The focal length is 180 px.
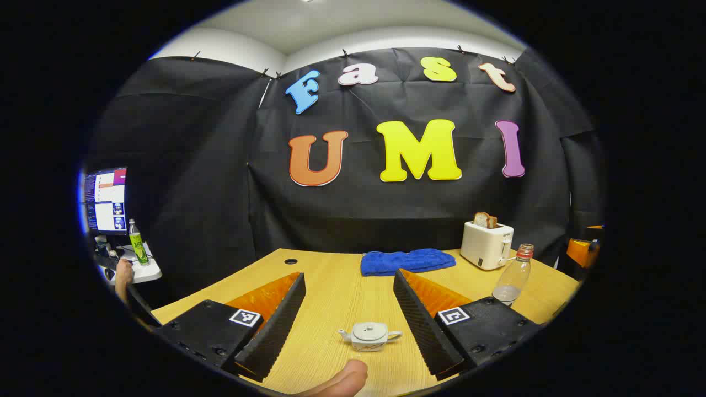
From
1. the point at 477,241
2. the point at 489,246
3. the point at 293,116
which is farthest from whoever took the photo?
the point at 293,116

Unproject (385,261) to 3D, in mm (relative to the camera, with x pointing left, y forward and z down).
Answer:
(-121, 560, 233)

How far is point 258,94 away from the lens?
84.3 cm

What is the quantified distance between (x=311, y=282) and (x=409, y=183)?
52.9 cm

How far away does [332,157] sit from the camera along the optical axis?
74.0cm

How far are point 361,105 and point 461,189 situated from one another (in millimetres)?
612

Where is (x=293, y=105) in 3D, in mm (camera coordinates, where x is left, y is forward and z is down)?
(328, 836, -620)

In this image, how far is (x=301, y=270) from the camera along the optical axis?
54.3 cm

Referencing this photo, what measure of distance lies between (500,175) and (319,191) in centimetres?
79.8

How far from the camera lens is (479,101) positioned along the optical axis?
55.4 cm

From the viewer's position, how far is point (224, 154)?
69.4 cm

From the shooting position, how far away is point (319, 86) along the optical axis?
31.36 inches

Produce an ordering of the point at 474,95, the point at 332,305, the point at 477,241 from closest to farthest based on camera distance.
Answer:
the point at 332,305
the point at 477,241
the point at 474,95

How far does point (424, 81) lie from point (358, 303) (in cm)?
104.8

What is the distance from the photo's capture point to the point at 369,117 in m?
0.703

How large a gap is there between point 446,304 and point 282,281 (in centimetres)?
11.7

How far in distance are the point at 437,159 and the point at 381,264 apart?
1.630 ft

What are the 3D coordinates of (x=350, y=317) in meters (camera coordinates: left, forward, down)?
(0.000, 0.302, 0.285)

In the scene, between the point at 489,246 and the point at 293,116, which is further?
the point at 293,116

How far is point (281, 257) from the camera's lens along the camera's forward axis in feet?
2.134

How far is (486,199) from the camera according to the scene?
0.569 m

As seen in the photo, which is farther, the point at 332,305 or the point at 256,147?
the point at 256,147

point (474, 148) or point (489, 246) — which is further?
point (474, 148)
